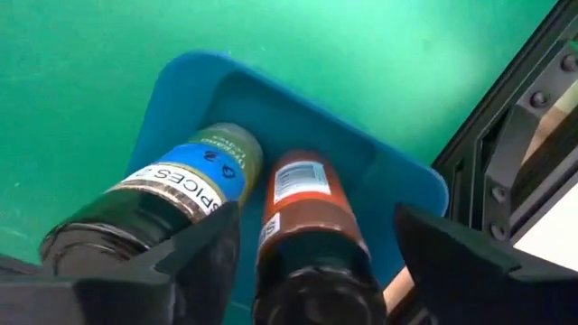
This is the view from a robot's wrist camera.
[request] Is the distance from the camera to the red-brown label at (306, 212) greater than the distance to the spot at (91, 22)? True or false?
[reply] false
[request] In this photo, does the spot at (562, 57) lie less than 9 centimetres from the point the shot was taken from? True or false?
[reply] false
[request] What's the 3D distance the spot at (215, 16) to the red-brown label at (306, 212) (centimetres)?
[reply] 12.4 centimetres
